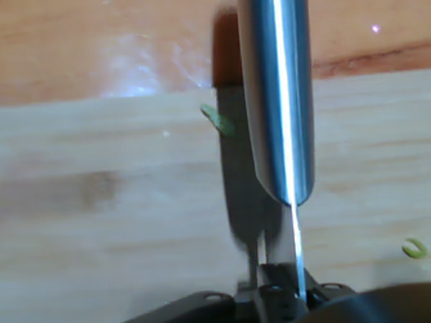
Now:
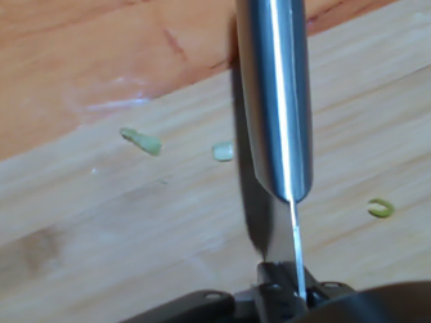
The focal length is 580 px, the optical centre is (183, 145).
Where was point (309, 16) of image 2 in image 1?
[393, 47]
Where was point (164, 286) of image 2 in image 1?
[197, 258]
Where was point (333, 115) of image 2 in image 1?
[399, 150]
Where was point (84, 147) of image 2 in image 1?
[160, 109]
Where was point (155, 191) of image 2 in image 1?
[213, 169]
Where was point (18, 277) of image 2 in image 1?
[69, 210]
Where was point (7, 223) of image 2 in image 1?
[71, 158]
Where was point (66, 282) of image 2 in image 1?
[110, 228]
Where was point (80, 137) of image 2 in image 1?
[159, 99]
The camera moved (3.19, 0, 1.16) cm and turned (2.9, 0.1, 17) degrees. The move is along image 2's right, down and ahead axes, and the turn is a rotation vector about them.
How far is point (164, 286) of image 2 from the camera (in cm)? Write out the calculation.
Match in image 1: (197, 258)
Lens distortion: small
With the camera's turn undone = (197, 258) rotated by (-2.9, -0.1, -17) degrees = (233, 279)
Disparity in x = 233 - 164 = 69 px
Pixels from centre = 233 - 183 = 50 px
Depth = (focal length · move right - pixels from centre · move ahead) / disparity = (580 · 3.19 - 50 · 1.16) / 69 = (1850.2 - 58) / 69 = 1792.2 / 69 = 26.0 cm
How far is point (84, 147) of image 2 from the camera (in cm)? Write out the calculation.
Match in image 1: (160, 109)
Lens distortion: small
With the camera's turn undone = (160, 109) rotated by (-2.9, -0.1, -17) degrees = (154, 146)
Disparity in x = 154 - 84 = 70 px
Pixels from centre = 154 - 183 = -29 px
Depth = (focal length · move right - pixels from centre · move ahead) / disparity = (580 · 3.19 - (-29) · 1.16) / 70 = (1850.2 - (-33.64)) / 70 = 1883.84 / 70 = 26.9 cm
